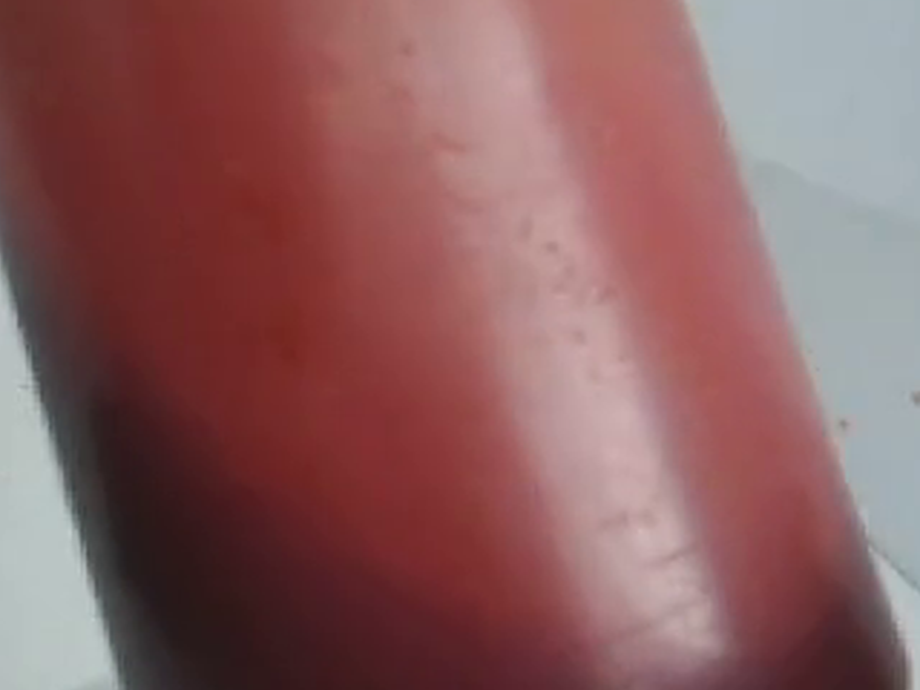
<question>Which way and how far, on each of its three axes, should the hand travel to reach the bottle (m)? Tell me briefly.</question>
<answer>0.001 m to the right, 0.021 m up and 0.028 m back from the fingertips.</answer>
